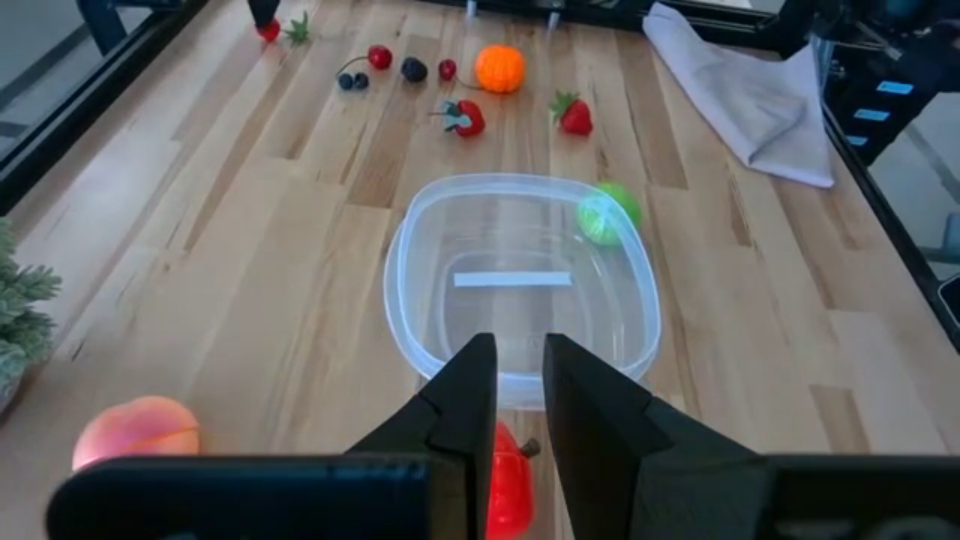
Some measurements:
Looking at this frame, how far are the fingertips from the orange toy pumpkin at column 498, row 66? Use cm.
The gap is 44.5 centimeters.
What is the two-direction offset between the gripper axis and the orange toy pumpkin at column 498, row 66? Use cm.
It's 0.3 centimeters to the right and 8.6 centimeters up in the gripper's frame.
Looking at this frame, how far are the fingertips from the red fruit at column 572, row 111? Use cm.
The gap is 40.6 centimeters.
